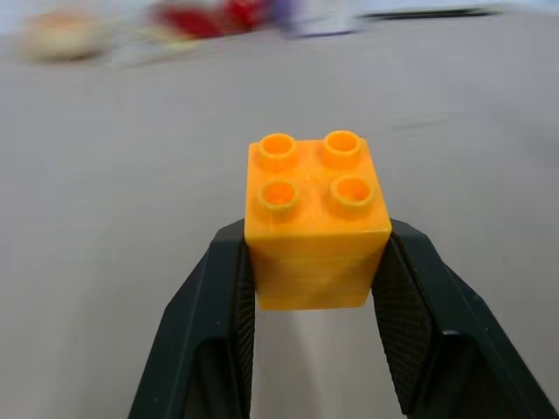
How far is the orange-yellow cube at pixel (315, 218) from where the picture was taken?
7.7 centimeters
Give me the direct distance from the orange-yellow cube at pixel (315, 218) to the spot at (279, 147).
2.3 centimeters
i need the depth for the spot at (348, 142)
8.9 centimeters
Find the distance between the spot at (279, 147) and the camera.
8.9 centimeters
